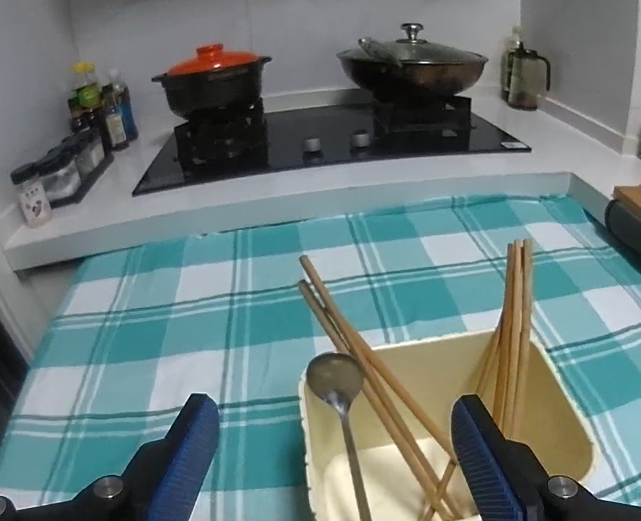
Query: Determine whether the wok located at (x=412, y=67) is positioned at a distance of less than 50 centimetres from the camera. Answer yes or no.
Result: no
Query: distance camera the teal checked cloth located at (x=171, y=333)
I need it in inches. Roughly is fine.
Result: 19 inches
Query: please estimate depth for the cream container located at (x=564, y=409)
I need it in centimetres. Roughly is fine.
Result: 22 centimetres
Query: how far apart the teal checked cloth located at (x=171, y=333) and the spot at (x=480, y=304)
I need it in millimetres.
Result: 369 millimetres
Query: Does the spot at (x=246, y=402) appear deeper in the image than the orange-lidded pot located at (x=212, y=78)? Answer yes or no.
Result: no
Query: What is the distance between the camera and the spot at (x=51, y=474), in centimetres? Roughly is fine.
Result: 32 centimetres
